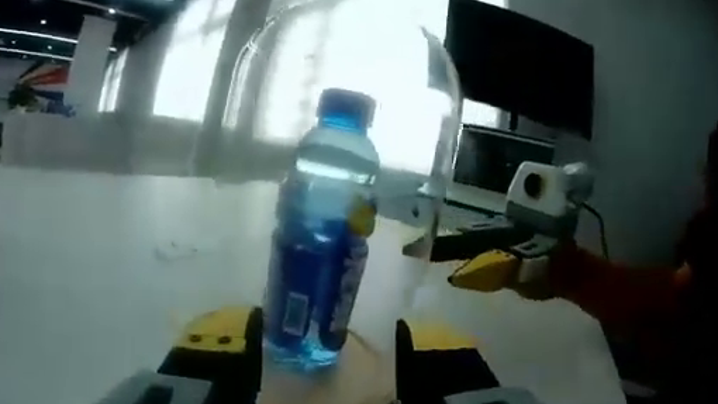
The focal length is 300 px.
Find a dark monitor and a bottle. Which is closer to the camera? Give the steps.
Dark monitor: at (523, 66), depth ≈ 82.0 cm
Bottle: at (325, 197), depth ≈ 17.4 cm
Depths: 17.4 < 82.0
Closer: bottle
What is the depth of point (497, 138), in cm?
96.1
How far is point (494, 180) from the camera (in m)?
0.964
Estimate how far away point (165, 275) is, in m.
0.336
